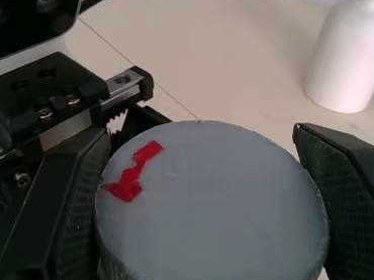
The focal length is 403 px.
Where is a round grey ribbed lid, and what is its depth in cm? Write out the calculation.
Location: (209, 220)
Opposite edges: (98, 235), (329, 235)
Size in the image = 329 - 98 = 231 px
Physical size ~ 4.4 cm
Depth = focal length * physical size / size in the image = 403 * 4.4 / 231 = 7.7 cm
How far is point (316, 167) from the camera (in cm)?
9.3
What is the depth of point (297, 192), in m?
0.084
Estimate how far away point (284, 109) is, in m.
0.451
